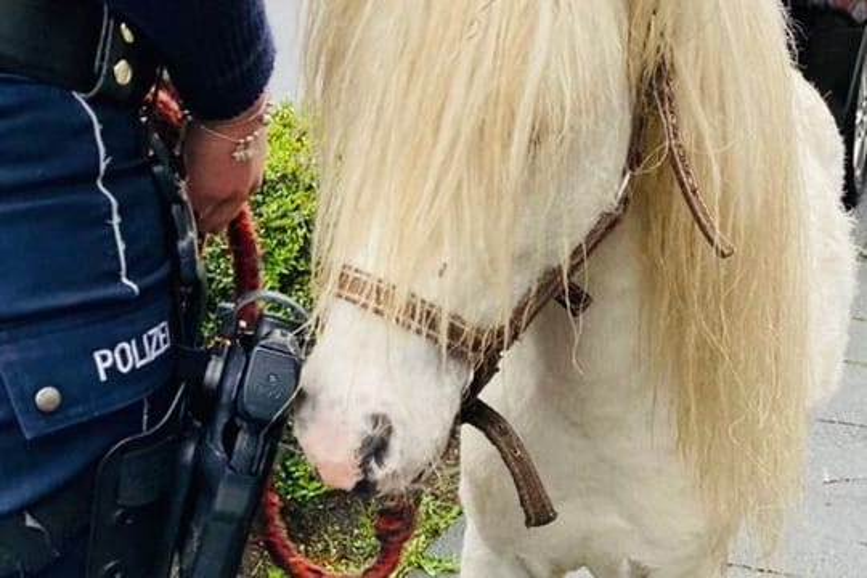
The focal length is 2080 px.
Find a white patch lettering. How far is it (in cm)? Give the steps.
Pixel: (134, 352)
Endpoints: (97, 370), (170, 334)
Span in the image = sqrt((170 - 97)**2 + (370 - 334)**2) = 81 px
Actual span ~ 7.2 cm
Depth = focal length * actual span / span in the image = 2080 * 7.2 / 81 = 184.9 cm
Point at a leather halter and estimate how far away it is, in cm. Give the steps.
Pixel: (532, 305)
Endpoints: (461, 421), (679, 129)
Span in the image = sqrt((679 - 461)**2 + (421 - 129)**2) = 364 px
Actual span ~ 32.2 cm
Depth = focal length * actual span / span in the image = 2080 * 32.2 / 364 = 184.0 cm
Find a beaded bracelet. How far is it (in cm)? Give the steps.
Pixel: (248, 140)
Endpoints: (227, 142), (270, 118)
Span in the image = sqrt((270 - 227)**2 + (142 - 118)**2) = 49 px
Actual span ~ 4.6 cm
Depth = focal length * actual span / span in the image = 2080 * 4.6 / 49 = 195.3 cm
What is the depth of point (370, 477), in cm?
175.5
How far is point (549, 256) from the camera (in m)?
1.81
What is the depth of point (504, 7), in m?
1.70
